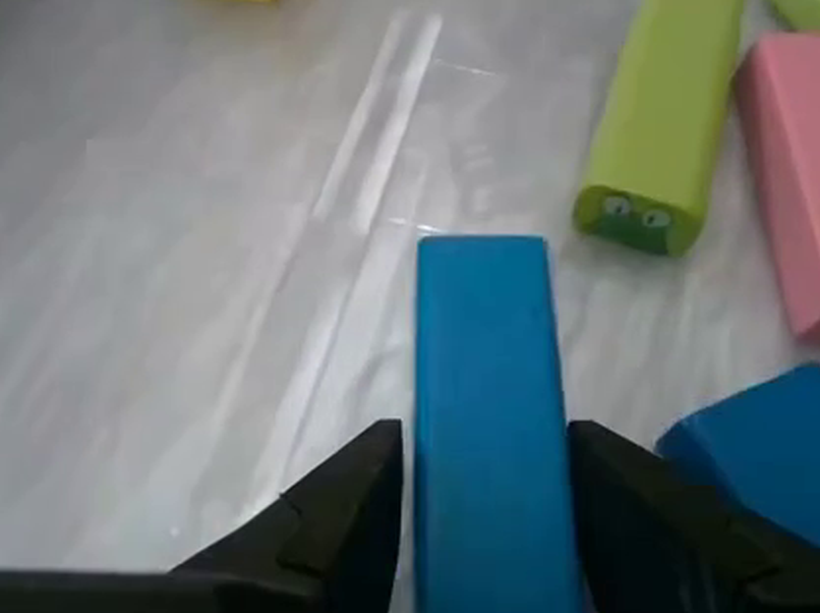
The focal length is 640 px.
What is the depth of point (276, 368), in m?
0.12
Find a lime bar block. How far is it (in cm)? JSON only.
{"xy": [657, 140], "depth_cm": 13.1}
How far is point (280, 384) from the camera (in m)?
0.12
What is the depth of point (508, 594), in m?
0.09
